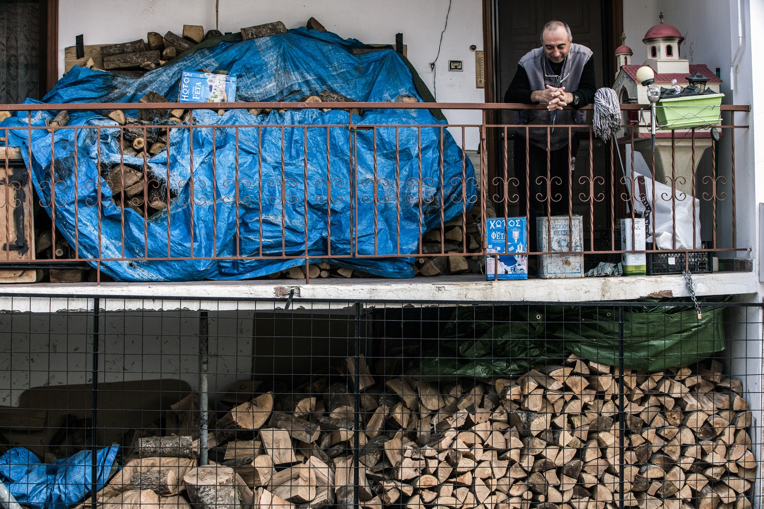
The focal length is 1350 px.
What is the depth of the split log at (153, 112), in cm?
1119.5
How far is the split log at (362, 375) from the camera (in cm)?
1082.0
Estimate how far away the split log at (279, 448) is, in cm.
985.9
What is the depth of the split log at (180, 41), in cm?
1225.0
